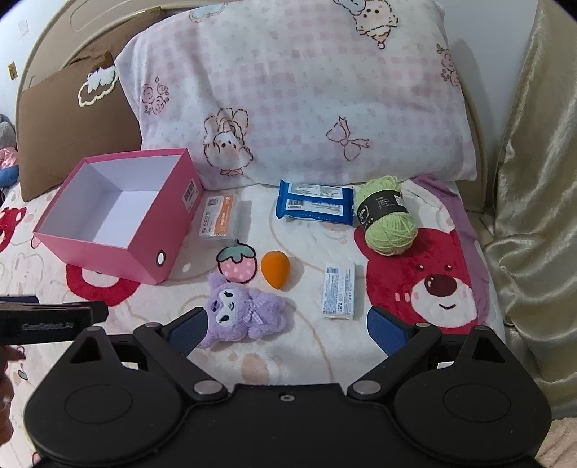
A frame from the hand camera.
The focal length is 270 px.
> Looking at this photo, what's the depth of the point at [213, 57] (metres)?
Estimated at 0.372 metres.
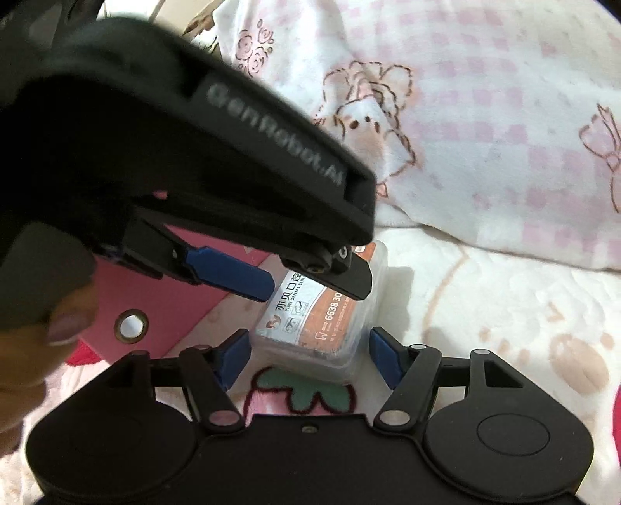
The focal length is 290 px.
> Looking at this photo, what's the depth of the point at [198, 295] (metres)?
Estimated at 0.196 metres.
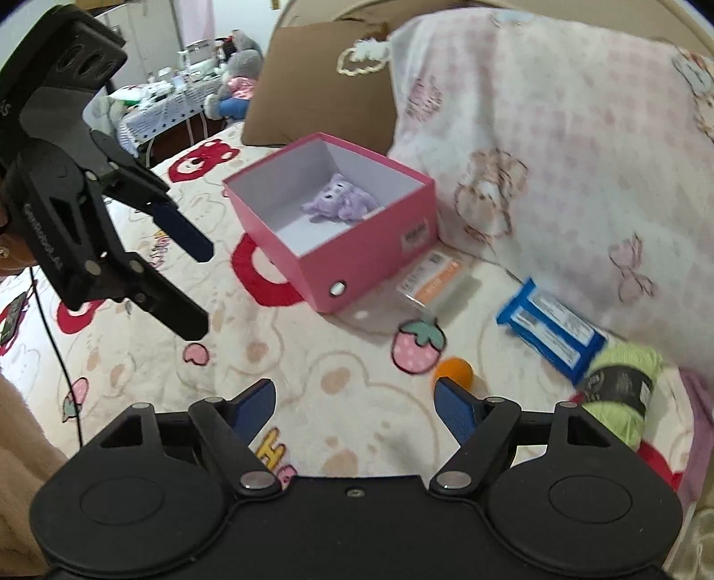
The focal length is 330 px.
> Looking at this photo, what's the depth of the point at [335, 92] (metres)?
Estimated at 0.587 metres.
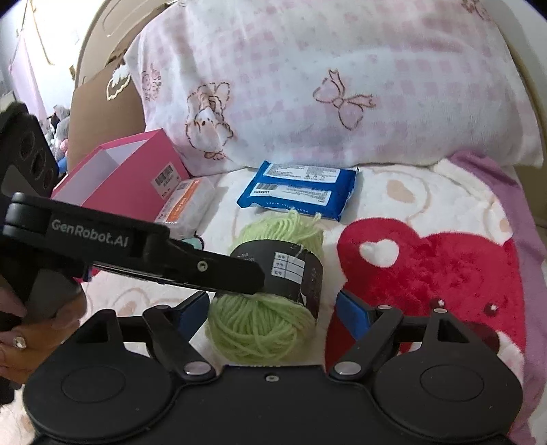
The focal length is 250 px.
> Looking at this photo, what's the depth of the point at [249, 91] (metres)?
Estimated at 0.311 metres.
